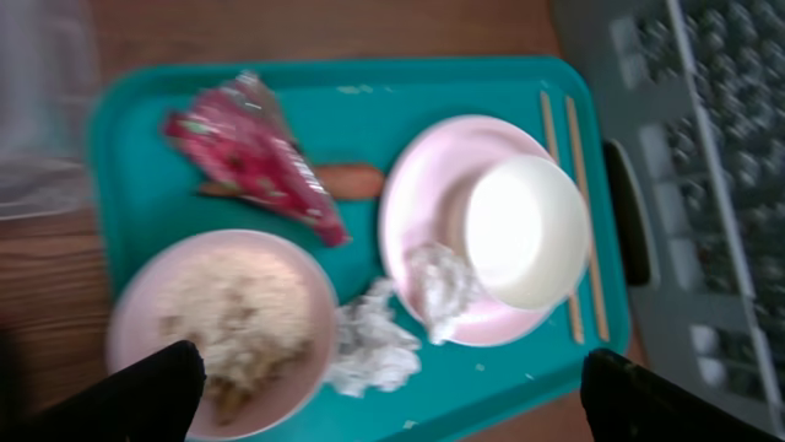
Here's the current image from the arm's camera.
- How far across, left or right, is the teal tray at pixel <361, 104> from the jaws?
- Left: 2.5 cm.
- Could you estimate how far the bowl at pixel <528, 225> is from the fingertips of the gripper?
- 29.3 cm.
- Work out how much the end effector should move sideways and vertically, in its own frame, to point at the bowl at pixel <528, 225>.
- Right: 12.1 cm, then down: 8.9 cm.
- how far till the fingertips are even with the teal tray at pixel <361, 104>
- 24.9 cm.
